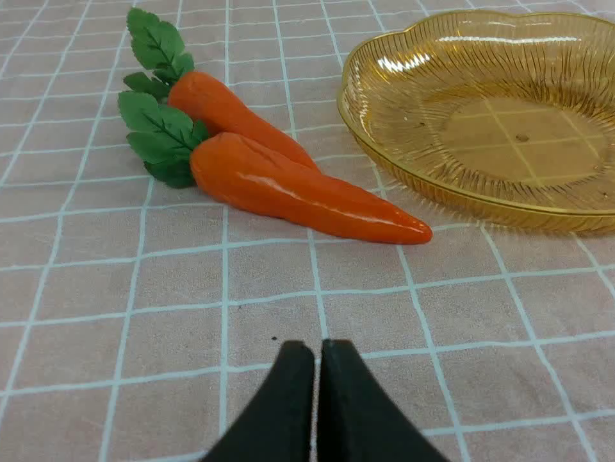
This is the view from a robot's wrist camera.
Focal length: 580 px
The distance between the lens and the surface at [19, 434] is 9 inches.
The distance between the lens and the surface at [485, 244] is 12 inches.
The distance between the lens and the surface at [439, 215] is 13 inches.
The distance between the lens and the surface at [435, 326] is 11 inches.
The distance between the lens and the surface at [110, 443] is 9 inches.
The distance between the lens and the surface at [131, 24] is 15 inches.
